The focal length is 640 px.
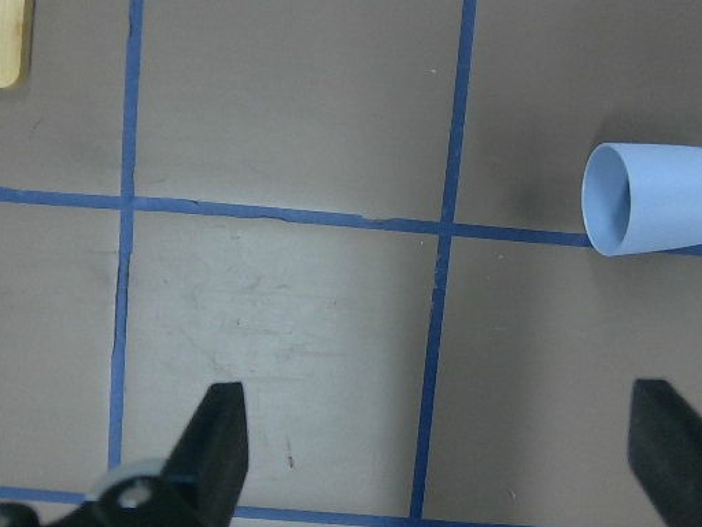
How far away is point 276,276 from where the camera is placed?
0.49 meters

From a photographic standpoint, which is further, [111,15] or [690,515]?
[111,15]

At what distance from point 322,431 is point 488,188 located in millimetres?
229

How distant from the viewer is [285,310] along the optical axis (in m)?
0.50

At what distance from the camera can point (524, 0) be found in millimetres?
448

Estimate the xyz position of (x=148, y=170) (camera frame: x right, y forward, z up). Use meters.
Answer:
(-0.149, 0.482, 0.069)

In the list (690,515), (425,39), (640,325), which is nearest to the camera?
(690,515)

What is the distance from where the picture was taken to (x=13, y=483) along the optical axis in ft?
1.74

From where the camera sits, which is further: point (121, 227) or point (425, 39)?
point (121, 227)

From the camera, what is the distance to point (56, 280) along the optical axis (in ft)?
1.64

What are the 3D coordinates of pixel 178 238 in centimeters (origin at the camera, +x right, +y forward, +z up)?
(-12.9, 49.0, 1.9)

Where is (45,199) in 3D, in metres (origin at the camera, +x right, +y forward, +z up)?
(-0.226, 0.489, 0.048)

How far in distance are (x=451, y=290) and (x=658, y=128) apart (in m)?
0.20

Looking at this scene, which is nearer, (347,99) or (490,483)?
(347,99)

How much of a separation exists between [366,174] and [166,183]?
14.8 centimetres

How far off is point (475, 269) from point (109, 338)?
0.934ft

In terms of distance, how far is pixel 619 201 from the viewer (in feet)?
1.49

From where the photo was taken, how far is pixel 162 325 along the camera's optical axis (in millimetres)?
502

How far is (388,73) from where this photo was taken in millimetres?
462

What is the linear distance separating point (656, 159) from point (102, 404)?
17.43 inches

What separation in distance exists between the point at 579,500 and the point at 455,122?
12.46 inches

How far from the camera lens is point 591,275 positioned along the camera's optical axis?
481 mm

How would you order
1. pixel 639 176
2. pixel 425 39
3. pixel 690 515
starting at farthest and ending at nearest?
pixel 425 39 > pixel 639 176 > pixel 690 515
